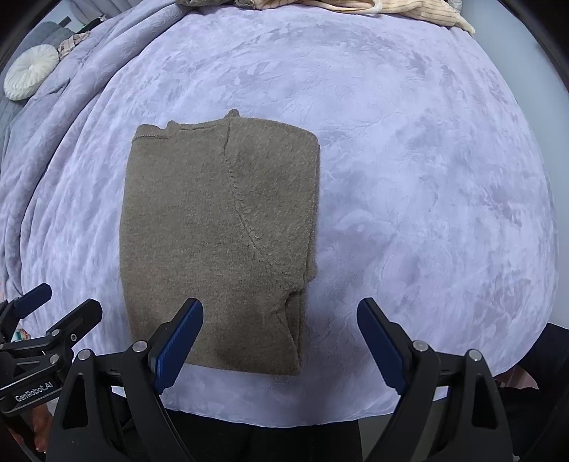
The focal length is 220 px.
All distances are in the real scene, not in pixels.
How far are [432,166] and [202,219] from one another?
0.929ft

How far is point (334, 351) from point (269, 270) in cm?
11.2

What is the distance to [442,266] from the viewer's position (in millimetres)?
200

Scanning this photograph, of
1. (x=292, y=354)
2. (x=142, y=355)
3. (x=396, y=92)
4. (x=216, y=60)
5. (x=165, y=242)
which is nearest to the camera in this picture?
(x=142, y=355)

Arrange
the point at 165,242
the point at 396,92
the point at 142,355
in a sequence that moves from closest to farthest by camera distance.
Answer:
the point at 142,355, the point at 165,242, the point at 396,92

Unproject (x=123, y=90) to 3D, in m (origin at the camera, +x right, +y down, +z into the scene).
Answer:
(-0.319, -0.310, 0.278)

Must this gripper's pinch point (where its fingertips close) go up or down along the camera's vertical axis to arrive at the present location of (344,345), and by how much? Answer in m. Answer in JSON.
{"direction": "down", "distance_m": 0.071}

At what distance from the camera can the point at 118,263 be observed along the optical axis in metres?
0.243

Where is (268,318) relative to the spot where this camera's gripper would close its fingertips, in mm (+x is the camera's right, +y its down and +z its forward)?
(-10, 32, 56)

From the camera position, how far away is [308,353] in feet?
0.678

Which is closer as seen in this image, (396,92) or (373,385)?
(373,385)

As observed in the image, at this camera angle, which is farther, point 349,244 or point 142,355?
point 349,244

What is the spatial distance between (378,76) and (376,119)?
9.5cm

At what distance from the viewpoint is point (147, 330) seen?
195 millimetres

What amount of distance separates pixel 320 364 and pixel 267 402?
0.265 ft

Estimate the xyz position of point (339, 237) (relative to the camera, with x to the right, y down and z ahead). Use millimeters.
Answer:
(60, -4, 214)

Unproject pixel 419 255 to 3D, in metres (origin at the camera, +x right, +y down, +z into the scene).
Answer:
(0.155, 0.015, 0.206)

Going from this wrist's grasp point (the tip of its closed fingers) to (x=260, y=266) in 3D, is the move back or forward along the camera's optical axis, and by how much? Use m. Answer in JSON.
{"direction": "forward", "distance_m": 0.058}

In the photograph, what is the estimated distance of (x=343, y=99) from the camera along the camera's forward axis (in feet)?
0.783

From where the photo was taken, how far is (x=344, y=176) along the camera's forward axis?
0.225 meters

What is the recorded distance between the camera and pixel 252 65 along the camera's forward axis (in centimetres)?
25.5

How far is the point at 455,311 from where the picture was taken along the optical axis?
19.0cm

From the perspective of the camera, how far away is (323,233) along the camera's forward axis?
21.7cm

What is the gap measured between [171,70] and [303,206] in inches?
14.14

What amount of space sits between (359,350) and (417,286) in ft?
0.308

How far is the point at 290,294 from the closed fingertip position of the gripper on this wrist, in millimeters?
57

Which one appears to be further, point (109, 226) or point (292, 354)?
point (109, 226)
